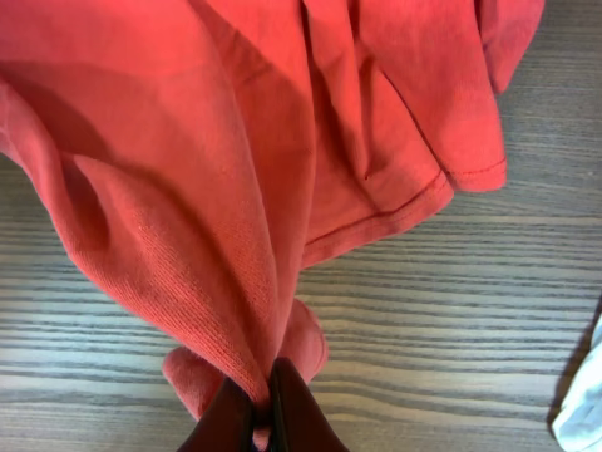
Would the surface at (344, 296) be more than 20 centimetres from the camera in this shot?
yes

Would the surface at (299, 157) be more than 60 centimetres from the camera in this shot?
no

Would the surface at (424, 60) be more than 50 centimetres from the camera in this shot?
no

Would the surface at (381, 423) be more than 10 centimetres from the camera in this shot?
yes

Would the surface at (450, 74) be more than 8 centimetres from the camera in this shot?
yes

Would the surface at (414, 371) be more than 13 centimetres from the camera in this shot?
yes

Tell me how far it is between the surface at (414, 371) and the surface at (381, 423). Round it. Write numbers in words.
five centimetres

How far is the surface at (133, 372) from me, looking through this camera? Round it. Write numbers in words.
twenty-eight centimetres

